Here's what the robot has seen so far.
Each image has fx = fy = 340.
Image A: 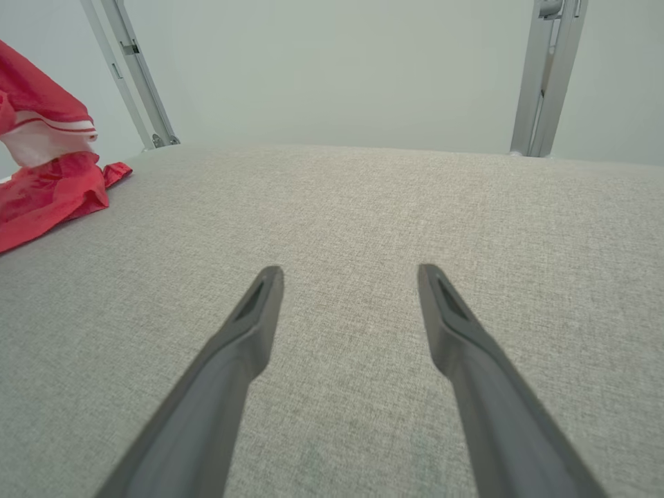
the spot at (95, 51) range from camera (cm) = 80
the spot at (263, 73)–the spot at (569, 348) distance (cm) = 85
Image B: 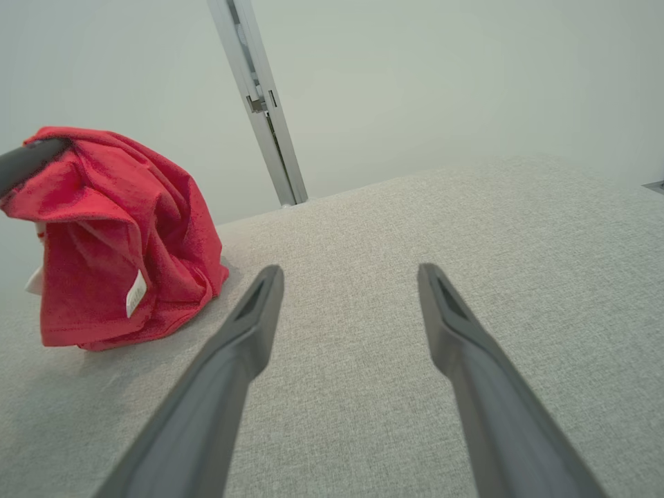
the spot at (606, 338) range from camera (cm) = 22
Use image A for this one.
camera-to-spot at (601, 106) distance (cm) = 55
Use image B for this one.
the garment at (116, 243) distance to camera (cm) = 25
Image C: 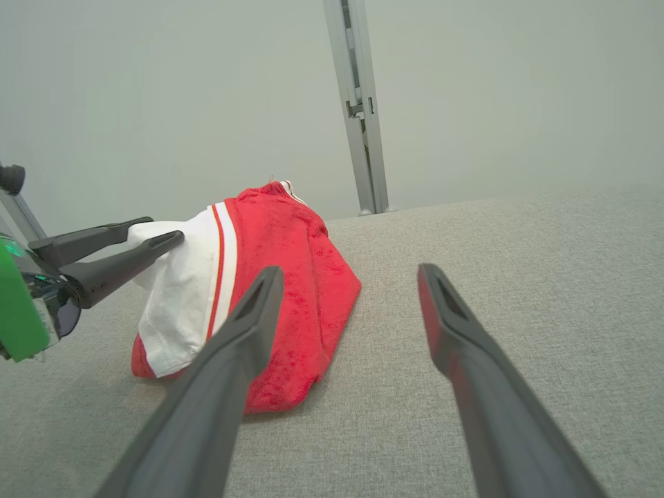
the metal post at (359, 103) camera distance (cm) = 75
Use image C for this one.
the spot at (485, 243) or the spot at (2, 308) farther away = spot at (485, 243)
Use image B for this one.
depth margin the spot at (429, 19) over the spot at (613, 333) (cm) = 46
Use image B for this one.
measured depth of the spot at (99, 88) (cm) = 71
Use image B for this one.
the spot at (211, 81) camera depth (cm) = 72
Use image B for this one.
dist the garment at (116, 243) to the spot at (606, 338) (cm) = 35
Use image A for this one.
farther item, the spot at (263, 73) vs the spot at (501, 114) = spot at (263, 73)
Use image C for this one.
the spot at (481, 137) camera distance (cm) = 74
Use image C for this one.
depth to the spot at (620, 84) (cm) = 65
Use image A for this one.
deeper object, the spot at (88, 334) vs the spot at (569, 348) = spot at (88, 334)
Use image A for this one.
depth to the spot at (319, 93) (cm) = 78
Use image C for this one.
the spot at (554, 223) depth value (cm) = 39
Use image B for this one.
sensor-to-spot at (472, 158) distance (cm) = 83
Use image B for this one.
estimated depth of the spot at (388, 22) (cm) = 68
